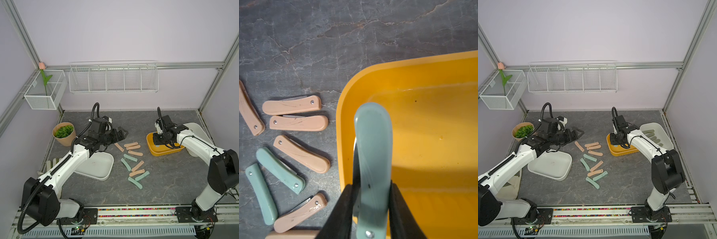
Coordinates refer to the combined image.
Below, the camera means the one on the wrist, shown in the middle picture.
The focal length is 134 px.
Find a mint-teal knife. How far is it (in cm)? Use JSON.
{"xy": [373, 157], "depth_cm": 8.2}
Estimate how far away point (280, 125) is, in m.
0.209
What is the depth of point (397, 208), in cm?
7.0
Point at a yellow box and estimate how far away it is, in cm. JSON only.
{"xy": [466, 62], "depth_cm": 12.6}
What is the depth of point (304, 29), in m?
0.208
